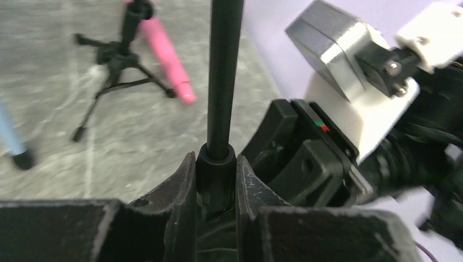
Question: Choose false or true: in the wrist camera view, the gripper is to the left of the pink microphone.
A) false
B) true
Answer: A

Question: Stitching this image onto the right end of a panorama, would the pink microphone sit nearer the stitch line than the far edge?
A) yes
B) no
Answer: A

